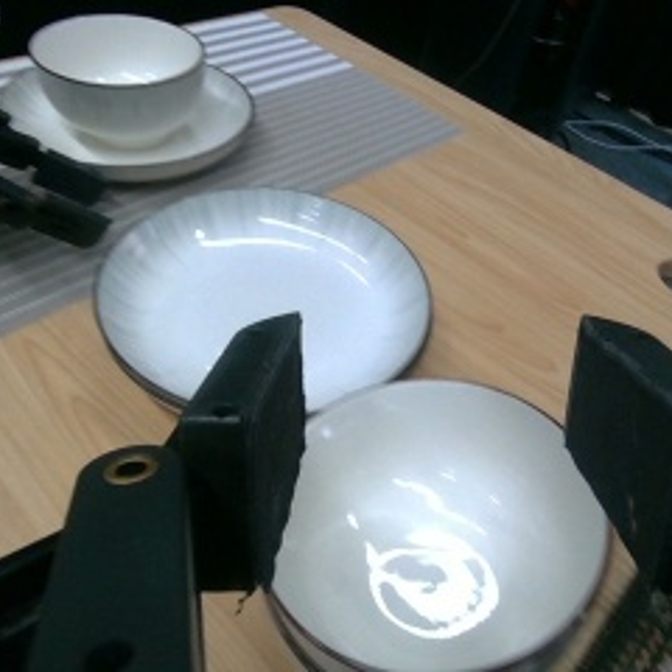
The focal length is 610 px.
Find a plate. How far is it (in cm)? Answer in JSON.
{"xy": [247, 256], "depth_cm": 38.3}
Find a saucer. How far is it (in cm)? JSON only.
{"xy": [161, 166], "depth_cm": 40.8}
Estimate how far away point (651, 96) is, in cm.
205.5
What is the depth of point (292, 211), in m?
0.393
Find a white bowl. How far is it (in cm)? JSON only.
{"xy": [119, 63], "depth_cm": 46.6}
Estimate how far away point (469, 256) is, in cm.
43.9
